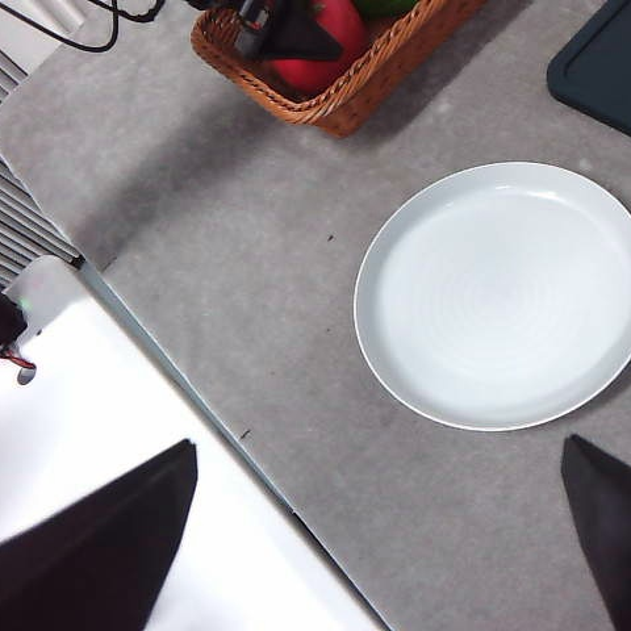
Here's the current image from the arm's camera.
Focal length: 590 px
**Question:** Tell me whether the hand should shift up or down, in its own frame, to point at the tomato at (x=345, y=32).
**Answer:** up

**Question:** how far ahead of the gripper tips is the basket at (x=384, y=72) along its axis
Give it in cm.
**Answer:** 39.4 cm

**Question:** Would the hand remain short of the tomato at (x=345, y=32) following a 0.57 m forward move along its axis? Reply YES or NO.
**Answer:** NO

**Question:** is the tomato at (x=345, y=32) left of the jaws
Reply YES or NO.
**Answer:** YES

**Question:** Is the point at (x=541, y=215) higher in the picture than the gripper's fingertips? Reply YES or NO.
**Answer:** YES

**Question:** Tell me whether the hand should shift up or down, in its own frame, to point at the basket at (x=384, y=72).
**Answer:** up

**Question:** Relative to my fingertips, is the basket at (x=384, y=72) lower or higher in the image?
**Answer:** higher

